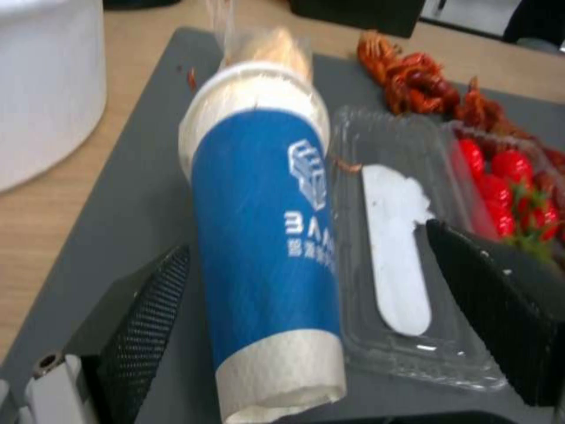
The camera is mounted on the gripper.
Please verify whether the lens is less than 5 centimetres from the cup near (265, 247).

No

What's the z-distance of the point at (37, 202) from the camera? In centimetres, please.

19.5 centimetres from the camera.

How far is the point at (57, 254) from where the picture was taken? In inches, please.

The point at (57, 254) sits about 7.0 inches away.

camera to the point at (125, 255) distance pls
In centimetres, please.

I'd say 18.2 centimetres.

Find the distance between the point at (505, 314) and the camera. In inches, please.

I'd estimate 3.1 inches.

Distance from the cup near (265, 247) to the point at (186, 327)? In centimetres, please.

About 7.6 centimetres.

